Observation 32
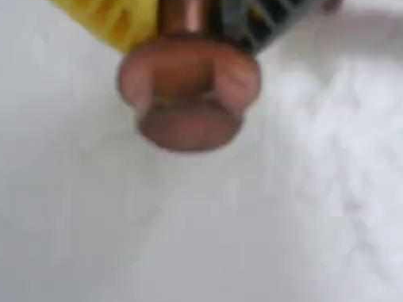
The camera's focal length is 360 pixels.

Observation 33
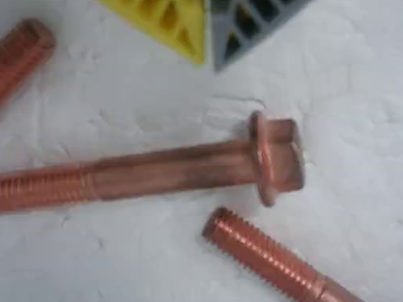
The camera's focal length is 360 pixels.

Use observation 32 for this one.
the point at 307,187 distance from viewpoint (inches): 6.2
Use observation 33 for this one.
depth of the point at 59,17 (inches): 6.5
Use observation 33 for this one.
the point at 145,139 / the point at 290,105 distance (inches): 2.6
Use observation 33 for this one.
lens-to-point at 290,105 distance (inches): 6.1
